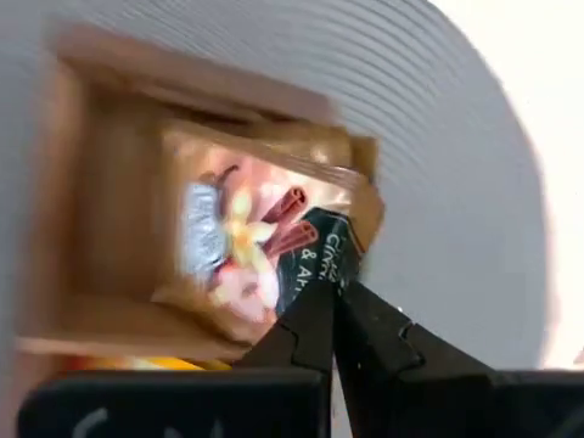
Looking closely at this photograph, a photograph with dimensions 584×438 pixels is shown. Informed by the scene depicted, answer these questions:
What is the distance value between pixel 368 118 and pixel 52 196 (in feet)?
0.455

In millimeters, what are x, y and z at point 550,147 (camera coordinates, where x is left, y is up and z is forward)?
(-154, 42, 232)

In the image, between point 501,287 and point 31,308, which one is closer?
point 31,308

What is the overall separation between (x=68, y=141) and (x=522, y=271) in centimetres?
25.2

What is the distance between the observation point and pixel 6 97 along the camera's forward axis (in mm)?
138

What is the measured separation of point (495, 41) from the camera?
0.677ft

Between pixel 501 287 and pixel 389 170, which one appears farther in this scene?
pixel 501 287

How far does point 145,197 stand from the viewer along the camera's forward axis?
0.521 ft

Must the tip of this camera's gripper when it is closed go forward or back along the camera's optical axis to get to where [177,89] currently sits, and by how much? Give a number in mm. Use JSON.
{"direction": "forward", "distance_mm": 47}

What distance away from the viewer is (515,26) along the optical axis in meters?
0.209

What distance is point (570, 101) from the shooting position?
0.232 m

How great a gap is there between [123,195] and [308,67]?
0.313 ft

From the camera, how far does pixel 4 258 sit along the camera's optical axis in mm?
146

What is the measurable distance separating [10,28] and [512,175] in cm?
24.5

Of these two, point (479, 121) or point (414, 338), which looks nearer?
point (414, 338)

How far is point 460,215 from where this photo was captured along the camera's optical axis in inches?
8.52

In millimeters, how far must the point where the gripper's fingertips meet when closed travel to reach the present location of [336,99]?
103

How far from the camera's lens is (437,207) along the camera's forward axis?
21.0cm

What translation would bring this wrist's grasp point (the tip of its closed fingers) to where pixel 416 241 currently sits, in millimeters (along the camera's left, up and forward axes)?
(-56, 7, 100)

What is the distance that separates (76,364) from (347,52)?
0.173 meters

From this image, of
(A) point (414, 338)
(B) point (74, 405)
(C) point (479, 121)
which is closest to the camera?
(B) point (74, 405)

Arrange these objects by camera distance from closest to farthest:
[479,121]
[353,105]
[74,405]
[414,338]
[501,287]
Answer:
[74,405], [414,338], [353,105], [479,121], [501,287]

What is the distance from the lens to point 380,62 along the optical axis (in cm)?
18.5

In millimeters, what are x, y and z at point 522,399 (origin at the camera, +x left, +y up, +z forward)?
(-21, -16, 35)

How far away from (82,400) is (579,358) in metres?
0.338

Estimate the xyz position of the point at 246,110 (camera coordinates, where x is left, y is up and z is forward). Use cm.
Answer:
(1.9, 4.6, 16.7)

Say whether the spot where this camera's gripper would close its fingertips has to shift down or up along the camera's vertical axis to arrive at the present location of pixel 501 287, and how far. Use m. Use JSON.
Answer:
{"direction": "down", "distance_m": 0.023}
